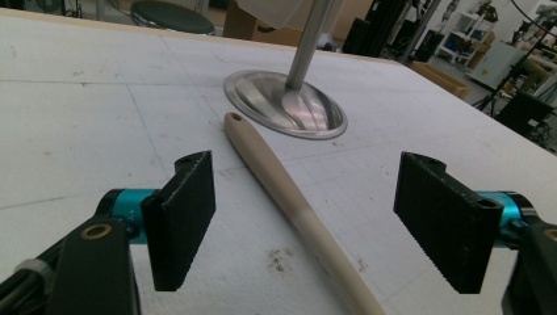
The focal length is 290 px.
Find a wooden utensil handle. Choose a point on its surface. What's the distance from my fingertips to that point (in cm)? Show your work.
Where the fingertips would meet: at (302, 176), depth ≈ 11.4 cm
Wooden utensil handle: at (258, 155), depth ≈ 21.1 cm
Ahead = object depth - fingertip depth = 21.1 - 11.4 = 9.7 cm
Right of the fingertips ≈ -2.5 cm
Down from the fingertips ≈ -0.9 cm
Distance = √(ahead² + right² + down²) = √(9.7² + (-2.5)² + (-0.9)²) = 10.1 cm
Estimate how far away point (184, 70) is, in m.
0.315
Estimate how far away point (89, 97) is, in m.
0.227
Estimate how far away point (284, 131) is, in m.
0.277
